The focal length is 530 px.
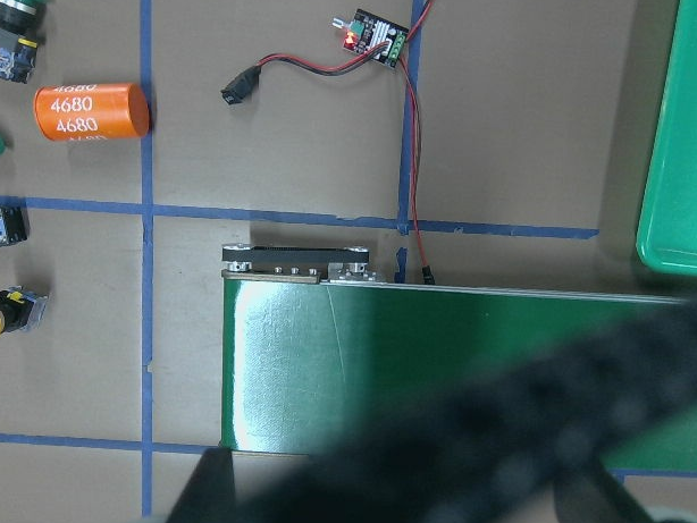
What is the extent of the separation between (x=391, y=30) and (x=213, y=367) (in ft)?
1.16

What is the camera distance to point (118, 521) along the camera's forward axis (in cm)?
56.5

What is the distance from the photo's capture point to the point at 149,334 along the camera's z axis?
52.1 cm

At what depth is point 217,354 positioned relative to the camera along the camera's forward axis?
20.65 inches

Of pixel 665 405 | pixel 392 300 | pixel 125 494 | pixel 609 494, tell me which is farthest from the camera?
pixel 125 494

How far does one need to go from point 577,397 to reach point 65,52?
0.49 m

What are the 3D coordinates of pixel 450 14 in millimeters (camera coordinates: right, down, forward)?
(87, -213, 457)

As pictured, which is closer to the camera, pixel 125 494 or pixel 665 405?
pixel 665 405

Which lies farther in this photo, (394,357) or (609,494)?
(394,357)

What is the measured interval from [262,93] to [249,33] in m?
0.05

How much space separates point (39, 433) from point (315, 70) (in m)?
0.46

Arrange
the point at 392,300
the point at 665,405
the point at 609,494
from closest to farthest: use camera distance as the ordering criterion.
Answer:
the point at 609,494 < the point at 665,405 < the point at 392,300

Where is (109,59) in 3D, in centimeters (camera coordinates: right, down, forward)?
(-21.1, -17.8, 47.1)

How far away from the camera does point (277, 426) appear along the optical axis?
1.496 ft

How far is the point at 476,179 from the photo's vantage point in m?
0.49

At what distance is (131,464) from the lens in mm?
549

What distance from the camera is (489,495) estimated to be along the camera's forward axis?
0.14m

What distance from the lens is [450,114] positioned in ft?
1.56

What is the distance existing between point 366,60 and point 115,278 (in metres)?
0.31

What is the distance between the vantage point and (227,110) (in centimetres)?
47.7

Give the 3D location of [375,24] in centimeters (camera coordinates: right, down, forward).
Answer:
(2.3, -20.1, 45.2)

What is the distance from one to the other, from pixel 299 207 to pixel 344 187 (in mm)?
46

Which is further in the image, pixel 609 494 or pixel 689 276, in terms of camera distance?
pixel 689 276
